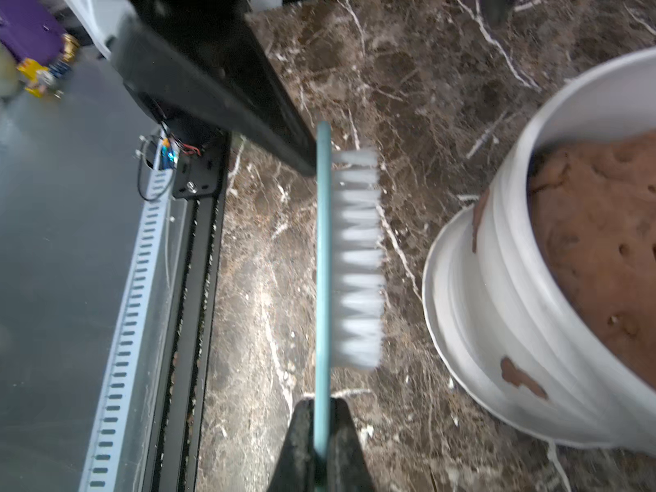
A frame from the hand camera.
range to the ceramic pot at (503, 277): 15 centimetres.
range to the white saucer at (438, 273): 29 centimetres.
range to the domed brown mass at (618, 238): 18 centimetres.
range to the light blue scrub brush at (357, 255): 8 centimetres.
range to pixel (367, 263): 8 centimetres.
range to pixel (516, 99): 38 centimetres.
